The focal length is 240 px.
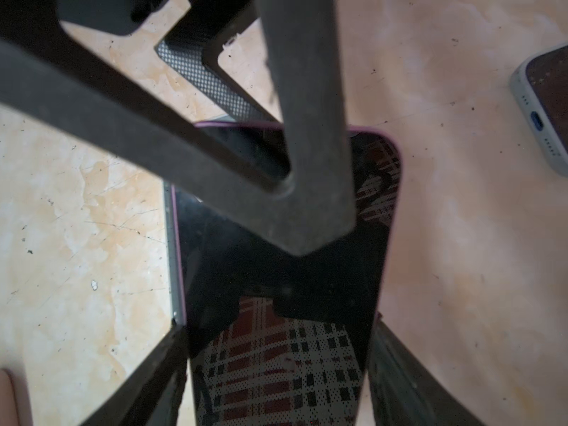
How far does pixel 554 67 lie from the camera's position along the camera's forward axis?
14.4cm

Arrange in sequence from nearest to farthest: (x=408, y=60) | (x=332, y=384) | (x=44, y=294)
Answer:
(x=332, y=384), (x=408, y=60), (x=44, y=294)

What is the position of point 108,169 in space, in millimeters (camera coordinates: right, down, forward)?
(-149, -34, 197)

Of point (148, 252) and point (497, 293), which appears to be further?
point (148, 252)

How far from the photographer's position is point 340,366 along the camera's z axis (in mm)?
80

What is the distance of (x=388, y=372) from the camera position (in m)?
0.070

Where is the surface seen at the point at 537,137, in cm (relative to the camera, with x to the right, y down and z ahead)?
(15.3, -4.3, 14.8)

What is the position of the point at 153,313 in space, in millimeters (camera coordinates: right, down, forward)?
(-96, 69, 174)

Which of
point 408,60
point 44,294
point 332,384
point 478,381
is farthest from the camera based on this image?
point 44,294

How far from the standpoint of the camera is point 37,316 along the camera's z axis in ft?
0.620

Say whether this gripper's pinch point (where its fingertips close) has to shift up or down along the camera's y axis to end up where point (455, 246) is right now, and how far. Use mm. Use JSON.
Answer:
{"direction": "up", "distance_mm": 30}

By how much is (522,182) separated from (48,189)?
358 millimetres

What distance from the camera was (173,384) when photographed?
6.7cm

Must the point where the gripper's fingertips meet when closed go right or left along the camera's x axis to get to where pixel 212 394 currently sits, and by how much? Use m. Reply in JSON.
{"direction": "left", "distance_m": 0.020}

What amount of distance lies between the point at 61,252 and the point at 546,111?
13.87 inches

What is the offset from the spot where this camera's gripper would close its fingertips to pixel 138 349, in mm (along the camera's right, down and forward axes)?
(-102, 44, 76)

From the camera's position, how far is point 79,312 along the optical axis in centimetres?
18.4

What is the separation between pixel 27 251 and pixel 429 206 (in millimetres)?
318

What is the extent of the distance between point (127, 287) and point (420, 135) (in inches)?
9.20

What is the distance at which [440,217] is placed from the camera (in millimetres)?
152

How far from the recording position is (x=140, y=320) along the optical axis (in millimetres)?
175

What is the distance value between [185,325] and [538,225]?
194 mm

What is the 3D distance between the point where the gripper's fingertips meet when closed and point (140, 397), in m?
0.052

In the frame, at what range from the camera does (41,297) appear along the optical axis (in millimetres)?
191

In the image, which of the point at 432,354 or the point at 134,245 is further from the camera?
the point at 134,245

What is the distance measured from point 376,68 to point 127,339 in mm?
259

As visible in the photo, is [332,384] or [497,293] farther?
[497,293]
